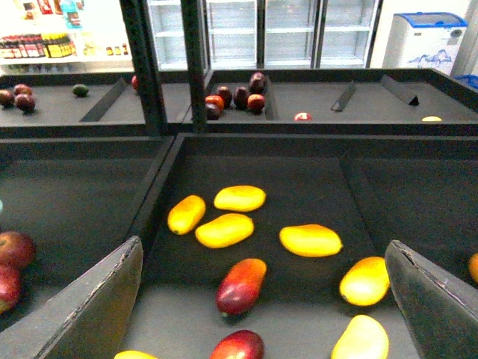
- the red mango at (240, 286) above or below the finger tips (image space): below
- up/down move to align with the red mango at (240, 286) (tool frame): down by 33.6 cm
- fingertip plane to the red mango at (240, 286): 27.5 cm
